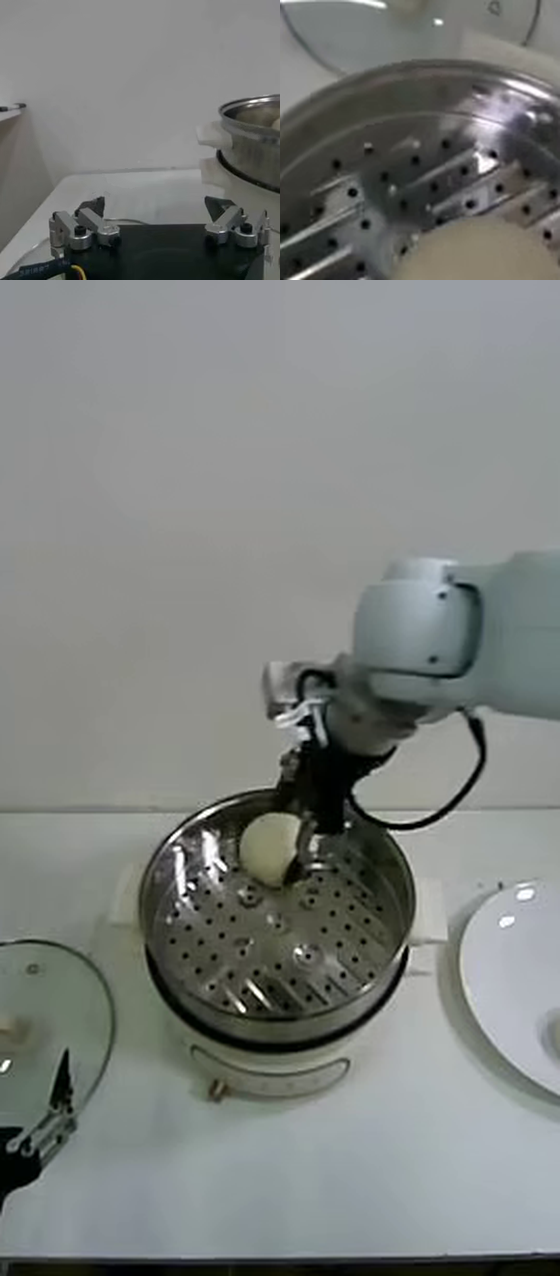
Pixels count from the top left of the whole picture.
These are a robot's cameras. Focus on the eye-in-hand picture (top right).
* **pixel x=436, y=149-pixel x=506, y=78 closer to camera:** Pixel x=506, y=78.
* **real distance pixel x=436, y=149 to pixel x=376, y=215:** 6.2 cm.
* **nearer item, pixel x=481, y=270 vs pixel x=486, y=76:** Pixel x=481, y=270.
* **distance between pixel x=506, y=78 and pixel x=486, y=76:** 1.2 cm.
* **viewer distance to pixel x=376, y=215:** 36.6 cm.
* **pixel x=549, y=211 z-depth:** 38.1 cm.
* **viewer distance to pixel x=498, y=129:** 39.0 cm.
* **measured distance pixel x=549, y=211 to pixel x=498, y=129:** 6.8 cm.
